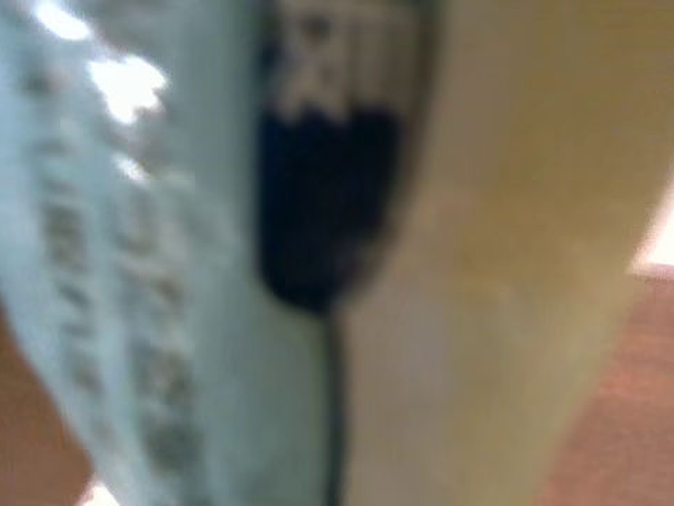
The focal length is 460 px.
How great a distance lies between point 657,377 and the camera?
399mm

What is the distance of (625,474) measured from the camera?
359 millimetres

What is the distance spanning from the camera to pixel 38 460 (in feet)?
1.450

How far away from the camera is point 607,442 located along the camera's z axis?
374 mm

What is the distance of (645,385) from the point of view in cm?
39.7

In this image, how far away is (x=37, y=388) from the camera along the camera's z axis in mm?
494

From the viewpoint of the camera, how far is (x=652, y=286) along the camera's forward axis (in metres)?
0.452

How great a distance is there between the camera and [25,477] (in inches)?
17.07

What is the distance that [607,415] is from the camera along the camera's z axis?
0.387m
